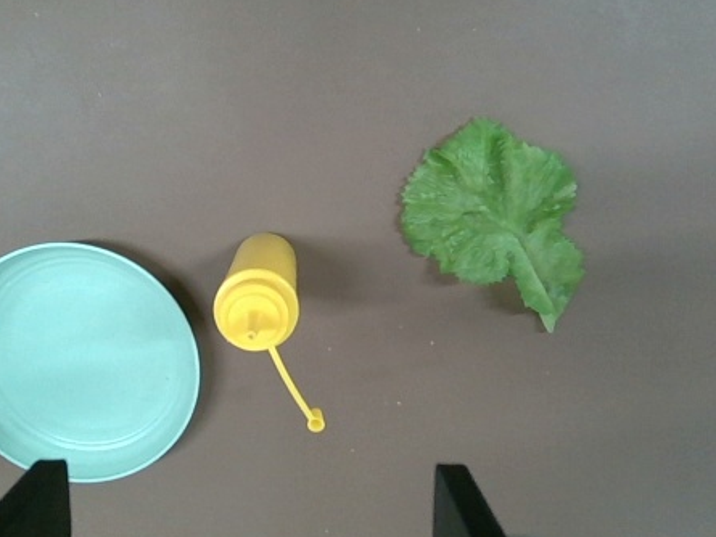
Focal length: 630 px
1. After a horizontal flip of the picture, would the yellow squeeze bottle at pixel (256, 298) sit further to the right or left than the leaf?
right
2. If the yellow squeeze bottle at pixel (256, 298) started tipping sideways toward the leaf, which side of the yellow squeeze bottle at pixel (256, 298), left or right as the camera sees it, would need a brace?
right
